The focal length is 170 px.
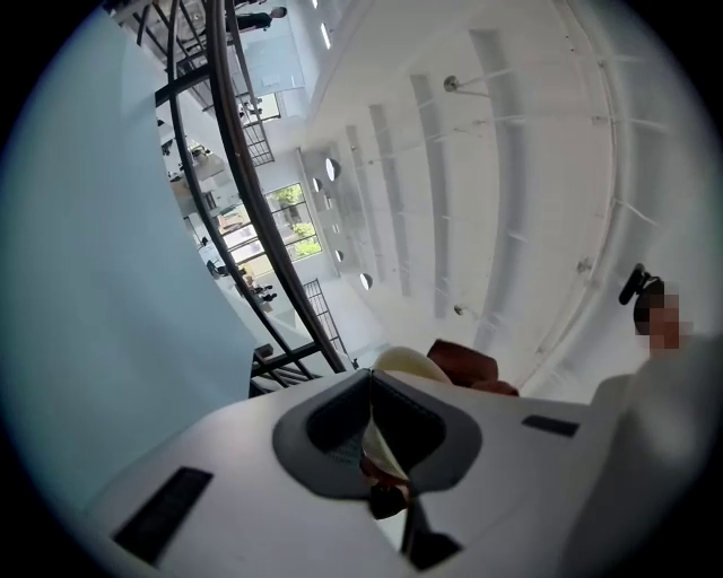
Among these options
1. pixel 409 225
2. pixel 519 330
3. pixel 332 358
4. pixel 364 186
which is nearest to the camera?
pixel 332 358

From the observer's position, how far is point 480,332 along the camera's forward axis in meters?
3.150

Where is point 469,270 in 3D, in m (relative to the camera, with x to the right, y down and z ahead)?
(2.052, -0.343, 3.053)

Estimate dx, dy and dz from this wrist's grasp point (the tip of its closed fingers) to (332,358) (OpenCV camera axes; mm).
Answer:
(-210, 391, 907)

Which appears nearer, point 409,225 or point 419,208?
point 419,208

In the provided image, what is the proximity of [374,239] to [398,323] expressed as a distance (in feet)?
9.596

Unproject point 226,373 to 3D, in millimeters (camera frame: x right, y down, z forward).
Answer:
(-404, 250, 389)

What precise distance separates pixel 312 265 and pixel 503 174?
7.108 m

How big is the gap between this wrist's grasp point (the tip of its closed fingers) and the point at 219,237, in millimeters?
764

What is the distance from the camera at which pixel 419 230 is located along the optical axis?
12.900 feet

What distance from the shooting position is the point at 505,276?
7.474ft

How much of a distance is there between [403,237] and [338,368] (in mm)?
4252

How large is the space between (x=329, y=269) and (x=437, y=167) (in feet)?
19.646

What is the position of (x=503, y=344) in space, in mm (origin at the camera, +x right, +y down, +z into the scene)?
(2613, 1083, 2629)

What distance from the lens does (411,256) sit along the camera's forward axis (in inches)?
182.67

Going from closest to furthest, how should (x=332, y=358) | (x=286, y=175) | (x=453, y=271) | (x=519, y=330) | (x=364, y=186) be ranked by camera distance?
(x=332, y=358), (x=519, y=330), (x=453, y=271), (x=364, y=186), (x=286, y=175)

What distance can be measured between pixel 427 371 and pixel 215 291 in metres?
0.676

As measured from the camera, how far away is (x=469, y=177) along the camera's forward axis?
2.280 metres

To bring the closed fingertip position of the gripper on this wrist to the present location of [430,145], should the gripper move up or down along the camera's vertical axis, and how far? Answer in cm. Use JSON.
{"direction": "up", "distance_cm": 271.5}

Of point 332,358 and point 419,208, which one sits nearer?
point 332,358

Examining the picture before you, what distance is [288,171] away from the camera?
19.300ft

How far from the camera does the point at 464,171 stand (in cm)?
229.4

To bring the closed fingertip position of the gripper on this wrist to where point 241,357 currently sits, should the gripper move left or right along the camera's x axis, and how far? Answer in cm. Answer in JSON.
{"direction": "left", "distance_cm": 44.3}

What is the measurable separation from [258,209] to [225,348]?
492 mm

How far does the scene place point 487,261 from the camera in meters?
2.551

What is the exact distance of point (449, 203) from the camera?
2.926 meters
